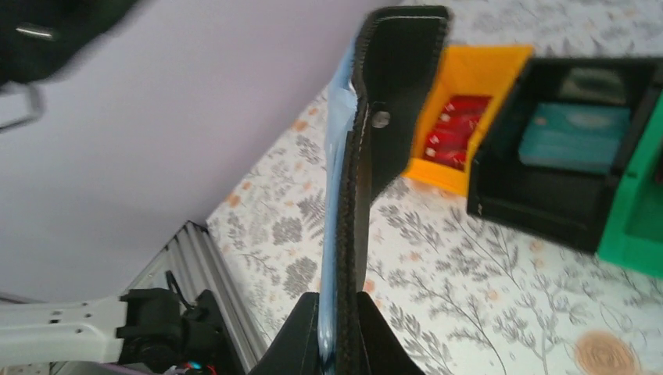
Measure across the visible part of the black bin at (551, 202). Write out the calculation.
Real span ≈ 18.1 cm
Edge pixels: (524, 231), (594, 59)
Span in pixels = sqrt((594 - 524)^2 + (231 - 59)^2) = 186 px
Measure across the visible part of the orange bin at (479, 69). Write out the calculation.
Real span ≈ 18.3 cm
Edge pixels: (427, 183), (490, 46)
Span in pixels = sqrt((490 - 427)^2 + (183 - 46)^2) = 151 px
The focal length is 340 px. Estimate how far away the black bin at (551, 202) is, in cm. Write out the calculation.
Distance = focal length * real span / span in pixels = 340 * 18.1 / 186 = 33.1 cm
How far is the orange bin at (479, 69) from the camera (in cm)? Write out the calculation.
Distance = focal length * real span / span in pixels = 340 * 18.3 / 151 = 41.2 cm
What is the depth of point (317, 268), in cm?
48.1
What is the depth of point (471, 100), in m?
0.460
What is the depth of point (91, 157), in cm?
57.9
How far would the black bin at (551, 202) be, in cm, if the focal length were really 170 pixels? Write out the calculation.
Distance = focal length * real span / span in pixels = 170 * 18.1 / 186 = 16.5 cm
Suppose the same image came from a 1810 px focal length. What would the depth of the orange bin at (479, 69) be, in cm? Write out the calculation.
Distance = focal length * real span / span in pixels = 1810 * 18.3 / 151 = 219.4 cm
